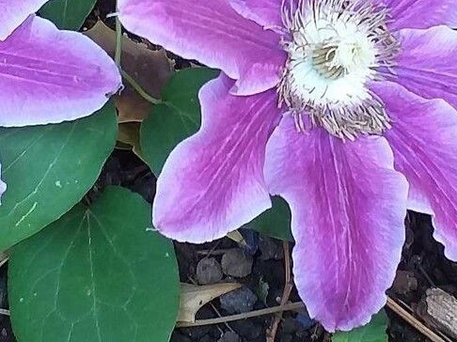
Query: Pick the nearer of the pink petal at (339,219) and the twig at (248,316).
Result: The pink petal.
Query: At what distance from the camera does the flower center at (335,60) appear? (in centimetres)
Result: About 40.4 cm.
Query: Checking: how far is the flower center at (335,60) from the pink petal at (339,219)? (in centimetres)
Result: About 4.3 cm.
